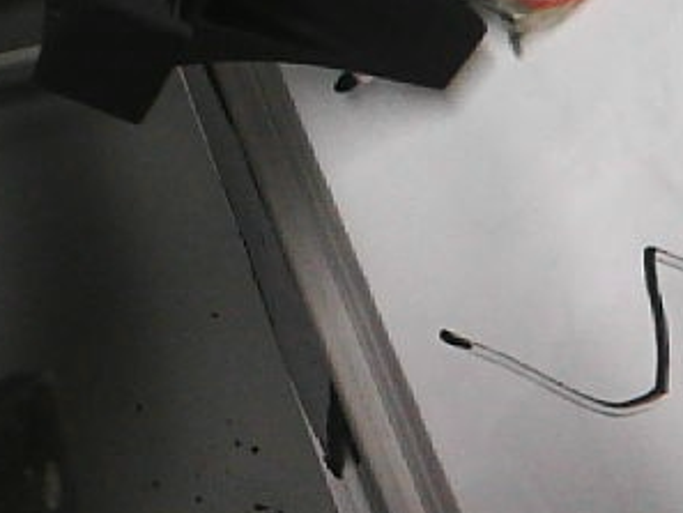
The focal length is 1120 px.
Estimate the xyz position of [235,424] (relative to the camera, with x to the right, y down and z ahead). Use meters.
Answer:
(-0.105, 0.169, 1.205)

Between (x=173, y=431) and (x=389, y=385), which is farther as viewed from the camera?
(x=173, y=431)

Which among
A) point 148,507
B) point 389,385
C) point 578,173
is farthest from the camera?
point 148,507

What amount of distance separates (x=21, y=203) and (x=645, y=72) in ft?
3.698

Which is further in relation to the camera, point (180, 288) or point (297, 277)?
point (180, 288)

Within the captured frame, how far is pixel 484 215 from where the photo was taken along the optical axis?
0.280 metres

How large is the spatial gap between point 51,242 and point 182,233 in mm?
137

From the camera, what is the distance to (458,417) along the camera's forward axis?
0.281 metres

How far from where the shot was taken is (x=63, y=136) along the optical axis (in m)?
1.332

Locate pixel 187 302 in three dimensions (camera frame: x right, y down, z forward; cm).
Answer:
(-16.3, 4.7, 125.6)

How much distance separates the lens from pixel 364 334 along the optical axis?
0.985ft

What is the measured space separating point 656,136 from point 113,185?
1.110 m

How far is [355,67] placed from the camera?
262 millimetres

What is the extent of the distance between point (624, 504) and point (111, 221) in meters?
1.090

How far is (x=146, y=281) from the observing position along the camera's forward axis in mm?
1266

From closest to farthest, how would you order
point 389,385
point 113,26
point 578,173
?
point 113,26 → point 578,173 → point 389,385

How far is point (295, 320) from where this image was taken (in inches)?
12.75

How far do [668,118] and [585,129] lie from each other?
22 millimetres

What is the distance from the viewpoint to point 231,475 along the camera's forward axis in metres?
1.184

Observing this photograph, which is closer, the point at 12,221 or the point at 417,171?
the point at 417,171

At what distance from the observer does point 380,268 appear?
0.985 ft

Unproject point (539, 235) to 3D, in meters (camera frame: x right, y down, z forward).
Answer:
(0.047, -0.005, 0.269)

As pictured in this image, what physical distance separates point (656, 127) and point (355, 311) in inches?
3.81
